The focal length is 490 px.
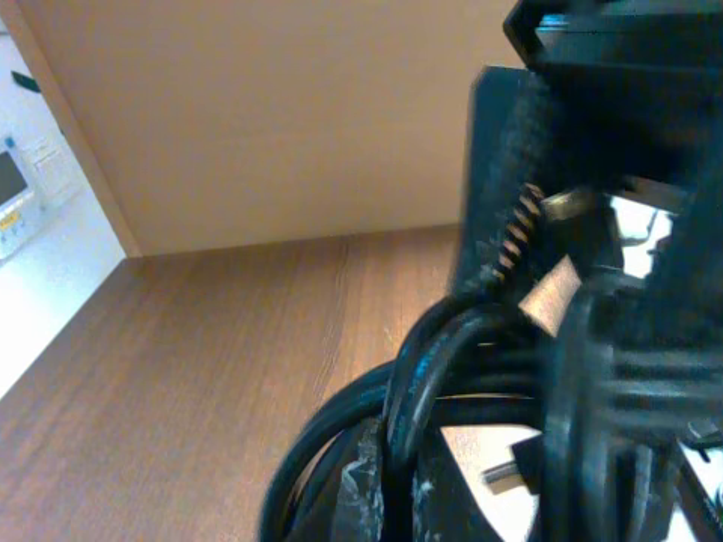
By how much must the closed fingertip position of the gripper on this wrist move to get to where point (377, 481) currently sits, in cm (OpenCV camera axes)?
(-0.6, -0.4, -2.6)

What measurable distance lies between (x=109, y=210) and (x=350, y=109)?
0.456 meters

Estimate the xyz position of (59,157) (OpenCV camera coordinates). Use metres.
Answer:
(-0.454, -0.173, 0.783)

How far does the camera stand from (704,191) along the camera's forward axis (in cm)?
8.5

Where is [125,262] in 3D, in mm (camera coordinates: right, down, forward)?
(-413, -15, 904)

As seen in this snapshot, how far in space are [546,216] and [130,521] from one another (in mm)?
487

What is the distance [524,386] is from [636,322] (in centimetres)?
2.6

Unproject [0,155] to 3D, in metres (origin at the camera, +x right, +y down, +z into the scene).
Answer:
(-0.462, -0.149, 0.673)

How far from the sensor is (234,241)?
35.31 inches

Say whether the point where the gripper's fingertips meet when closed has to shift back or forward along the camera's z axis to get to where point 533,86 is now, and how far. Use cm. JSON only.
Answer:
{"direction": "forward", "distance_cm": 2.9}

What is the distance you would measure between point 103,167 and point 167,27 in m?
0.265

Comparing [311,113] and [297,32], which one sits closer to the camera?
[297,32]

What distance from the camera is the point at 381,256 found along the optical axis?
2.566 feet

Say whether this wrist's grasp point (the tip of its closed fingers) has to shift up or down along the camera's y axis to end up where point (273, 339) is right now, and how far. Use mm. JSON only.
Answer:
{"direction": "down", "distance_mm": 56}

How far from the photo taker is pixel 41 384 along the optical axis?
654 mm

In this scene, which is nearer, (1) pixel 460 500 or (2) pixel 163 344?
(1) pixel 460 500

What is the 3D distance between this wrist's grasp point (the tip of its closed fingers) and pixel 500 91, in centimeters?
9.4

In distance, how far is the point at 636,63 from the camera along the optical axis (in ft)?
0.327

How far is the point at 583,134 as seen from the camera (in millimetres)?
133

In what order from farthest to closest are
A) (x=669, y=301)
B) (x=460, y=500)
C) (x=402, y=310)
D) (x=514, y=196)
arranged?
(x=402, y=310), (x=514, y=196), (x=669, y=301), (x=460, y=500)

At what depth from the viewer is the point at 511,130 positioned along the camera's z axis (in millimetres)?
126

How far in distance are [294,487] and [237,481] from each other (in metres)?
0.413

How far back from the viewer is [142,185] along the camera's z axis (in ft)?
2.811

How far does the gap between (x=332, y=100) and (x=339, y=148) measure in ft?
0.248

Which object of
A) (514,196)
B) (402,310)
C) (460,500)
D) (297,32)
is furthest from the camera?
(297,32)

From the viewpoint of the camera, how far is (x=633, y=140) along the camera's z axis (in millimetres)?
122

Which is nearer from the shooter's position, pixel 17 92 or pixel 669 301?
pixel 669 301
